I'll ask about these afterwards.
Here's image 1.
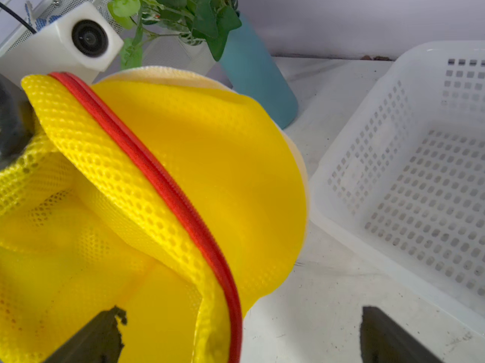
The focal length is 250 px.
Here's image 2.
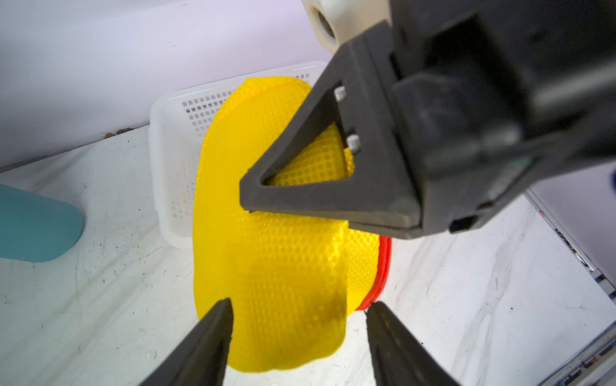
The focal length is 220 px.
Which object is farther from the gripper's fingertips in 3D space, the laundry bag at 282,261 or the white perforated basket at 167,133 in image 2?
The white perforated basket
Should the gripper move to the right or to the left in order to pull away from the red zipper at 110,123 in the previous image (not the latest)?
Right
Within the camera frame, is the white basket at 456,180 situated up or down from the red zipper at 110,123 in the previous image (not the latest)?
Down
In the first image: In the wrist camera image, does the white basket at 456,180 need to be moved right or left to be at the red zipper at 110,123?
Left
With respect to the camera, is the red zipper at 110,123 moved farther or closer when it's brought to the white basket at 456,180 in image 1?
Farther
